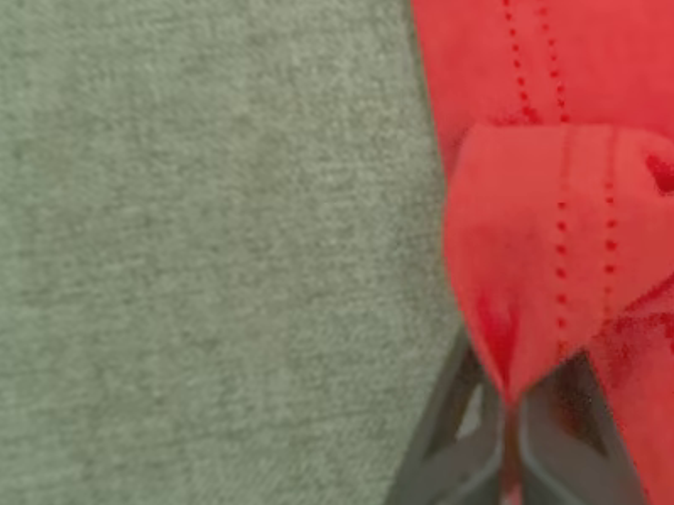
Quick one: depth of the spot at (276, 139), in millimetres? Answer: ~106mm
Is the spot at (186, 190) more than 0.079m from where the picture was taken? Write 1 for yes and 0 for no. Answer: 1
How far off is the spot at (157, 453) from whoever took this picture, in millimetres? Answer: ~104mm
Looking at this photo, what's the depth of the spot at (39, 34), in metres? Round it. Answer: ~0.11m
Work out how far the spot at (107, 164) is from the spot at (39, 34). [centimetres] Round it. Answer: ~2cm
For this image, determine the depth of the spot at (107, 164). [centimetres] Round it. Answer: ~11cm
